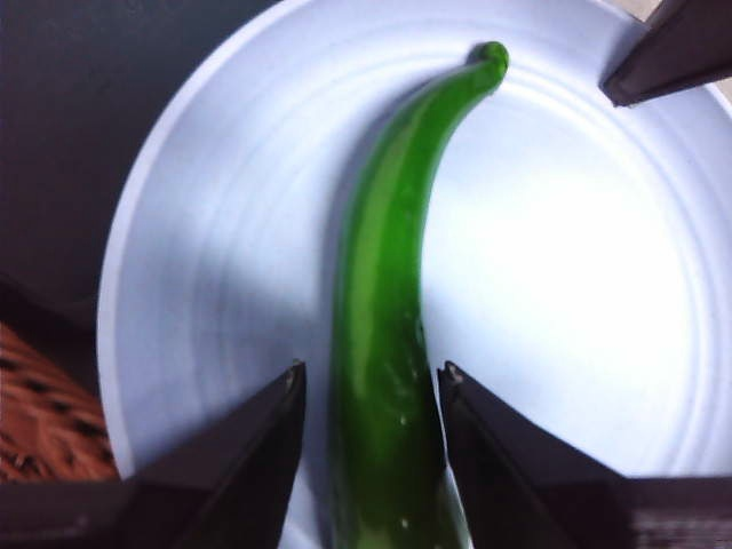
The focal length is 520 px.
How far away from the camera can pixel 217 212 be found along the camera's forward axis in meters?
0.145

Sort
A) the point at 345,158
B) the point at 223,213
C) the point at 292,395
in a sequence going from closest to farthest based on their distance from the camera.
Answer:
the point at 292,395 < the point at 223,213 < the point at 345,158

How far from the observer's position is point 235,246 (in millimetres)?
150

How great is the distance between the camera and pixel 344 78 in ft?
0.533

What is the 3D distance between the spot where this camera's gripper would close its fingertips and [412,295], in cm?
2.4

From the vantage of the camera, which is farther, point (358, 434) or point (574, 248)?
point (574, 248)

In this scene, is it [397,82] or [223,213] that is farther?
[397,82]

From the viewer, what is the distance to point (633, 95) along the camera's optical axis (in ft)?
0.577

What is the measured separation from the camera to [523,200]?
18.3cm

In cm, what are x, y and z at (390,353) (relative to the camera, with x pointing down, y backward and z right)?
(1.9, -12.6, 0.4)

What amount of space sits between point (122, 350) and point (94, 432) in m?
0.050

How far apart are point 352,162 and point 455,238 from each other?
43 millimetres

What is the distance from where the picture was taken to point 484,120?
185 millimetres

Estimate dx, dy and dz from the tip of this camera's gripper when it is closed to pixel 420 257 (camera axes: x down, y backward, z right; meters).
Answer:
(-0.032, -0.009, 0.013)

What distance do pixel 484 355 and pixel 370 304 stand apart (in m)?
0.060

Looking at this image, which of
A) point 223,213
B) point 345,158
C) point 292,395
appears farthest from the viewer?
point 345,158

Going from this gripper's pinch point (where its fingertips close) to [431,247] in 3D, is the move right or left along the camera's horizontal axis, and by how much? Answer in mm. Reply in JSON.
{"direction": "right", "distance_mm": 19}

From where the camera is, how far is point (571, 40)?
175 mm

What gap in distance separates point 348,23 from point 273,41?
0.025m

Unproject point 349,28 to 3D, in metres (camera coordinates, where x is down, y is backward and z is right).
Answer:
(-0.073, -0.153, -0.007)

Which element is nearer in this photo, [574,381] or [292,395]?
[292,395]

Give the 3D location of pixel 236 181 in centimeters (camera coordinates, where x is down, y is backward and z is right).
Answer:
(-2.7, -14.9, -4.0)

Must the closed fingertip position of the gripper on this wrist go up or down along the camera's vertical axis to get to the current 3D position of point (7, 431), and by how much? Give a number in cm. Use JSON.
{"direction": "down", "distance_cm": 2.1}

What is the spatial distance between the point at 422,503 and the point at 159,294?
81mm

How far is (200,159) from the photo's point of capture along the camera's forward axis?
137 millimetres

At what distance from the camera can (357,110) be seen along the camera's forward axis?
16.8cm

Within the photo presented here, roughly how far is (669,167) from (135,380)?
0.186m
